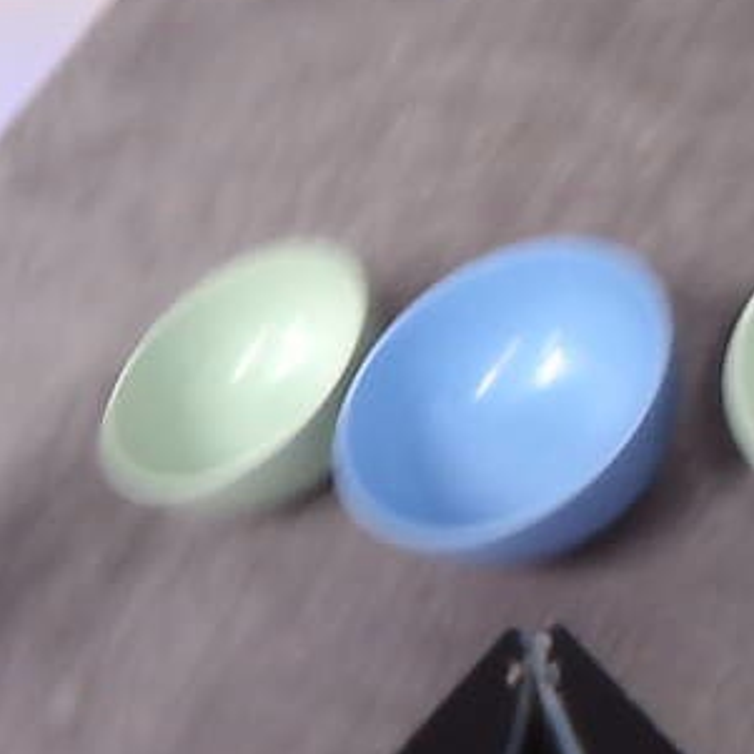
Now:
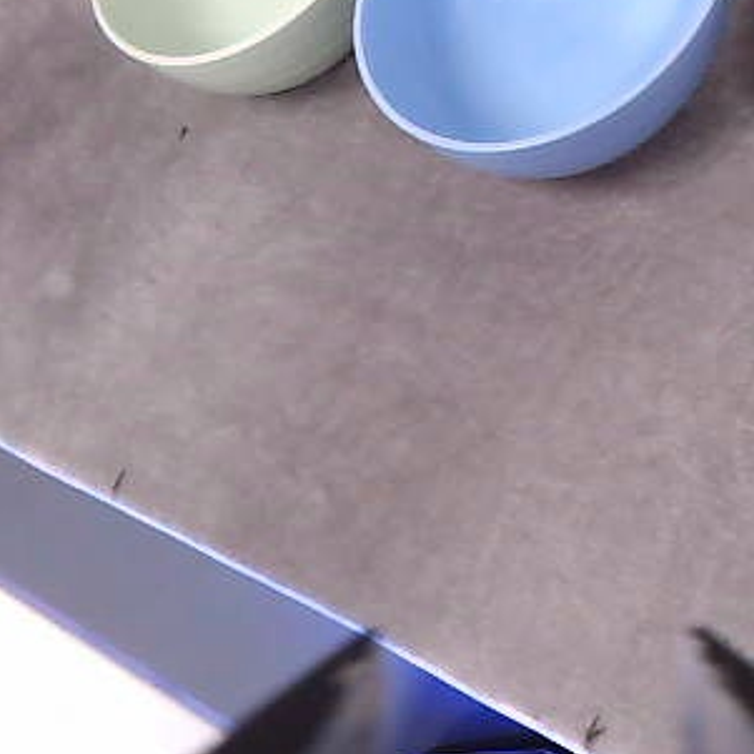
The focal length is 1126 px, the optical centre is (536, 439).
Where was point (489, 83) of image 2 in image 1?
[472, 479]
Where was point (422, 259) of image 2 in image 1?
[413, 649]
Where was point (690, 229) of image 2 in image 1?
[671, 597]
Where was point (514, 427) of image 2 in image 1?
out of view
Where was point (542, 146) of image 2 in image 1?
[513, 528]
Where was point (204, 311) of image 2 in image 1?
[200, 722]
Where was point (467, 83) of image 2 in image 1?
[450, 480]
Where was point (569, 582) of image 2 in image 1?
out of view
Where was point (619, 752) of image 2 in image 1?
out of view
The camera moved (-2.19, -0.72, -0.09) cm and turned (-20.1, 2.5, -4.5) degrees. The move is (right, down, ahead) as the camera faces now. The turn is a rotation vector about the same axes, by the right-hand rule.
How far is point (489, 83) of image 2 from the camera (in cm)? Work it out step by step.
In image 1: (472, 479)
Lens distortion: small
Without the rotation = (472, 479) rotated by (20.1, -2.5, 4.5) degrees = (431, 64)
Shift in x = 431 - 489 = -58 px
Pixels from centre = 431 - 536 = -105 px
Depth = (focal length * move right - pixels from centre * move ahead) / shift = (1126 * (-2.19) - (-105) * (-0.09)) / (-58) = (-2465.94 - 9.45) / (-58) = -2475.39 / (-58) = 42.7 cm
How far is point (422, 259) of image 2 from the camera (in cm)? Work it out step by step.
In image 1: (413, 649)
Lens distortion: small
Without the rotation = (413, 649) rotated by (20.1, -2.5, 4.5) degrees = (362, 238)
Shift in x = 362 - 422 = -60 px
Pixels from centre = 362 - 536 = -174 px
Depth = (focal length * move right - pixels from centre * move ahead) / shift = (1126 * (-2.19) - (-174) * (-0.09)) / (-60) = (-2465.94 - 15.66) / (-60) = -2481.6 / (-60) = 41.4 cm
